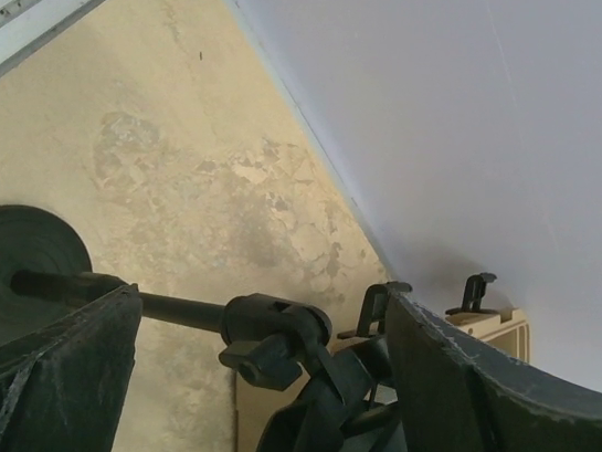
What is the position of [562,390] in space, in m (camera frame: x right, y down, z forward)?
(0.041, 0.026, 0.076)

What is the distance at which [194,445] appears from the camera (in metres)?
0.46

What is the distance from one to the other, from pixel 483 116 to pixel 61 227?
0.42 m

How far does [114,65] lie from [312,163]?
275 mm

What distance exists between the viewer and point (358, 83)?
0.54 m

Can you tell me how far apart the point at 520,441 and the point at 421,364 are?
4.4cm

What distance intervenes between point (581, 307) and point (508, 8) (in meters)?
0.43

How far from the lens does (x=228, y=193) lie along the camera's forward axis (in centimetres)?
49.7

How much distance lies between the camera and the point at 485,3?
41.9 centimetres

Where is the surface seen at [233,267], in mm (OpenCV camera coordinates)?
(-71, 44, 501)

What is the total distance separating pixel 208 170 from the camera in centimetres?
47.7

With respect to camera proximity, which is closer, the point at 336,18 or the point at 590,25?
the point at 590,25

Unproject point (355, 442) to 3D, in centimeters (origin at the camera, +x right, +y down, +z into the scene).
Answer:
(1.7, 6.9, 15.3)

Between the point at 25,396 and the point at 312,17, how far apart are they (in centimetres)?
49.7

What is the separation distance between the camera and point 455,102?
0.51 meters

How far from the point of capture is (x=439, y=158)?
0.57 meters

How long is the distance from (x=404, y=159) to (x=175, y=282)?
0.32 meters

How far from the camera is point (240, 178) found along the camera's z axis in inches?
20.09

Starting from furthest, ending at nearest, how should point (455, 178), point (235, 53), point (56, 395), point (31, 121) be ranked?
point (455, 178)
point (235, 53)
point (31, 121)
point (56, 395)

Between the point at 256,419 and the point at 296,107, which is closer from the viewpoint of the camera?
the point at 256,419

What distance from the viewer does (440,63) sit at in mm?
479

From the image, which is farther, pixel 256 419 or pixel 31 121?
pixel 256 419

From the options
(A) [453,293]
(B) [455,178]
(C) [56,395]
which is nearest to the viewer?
(C) [56,395]
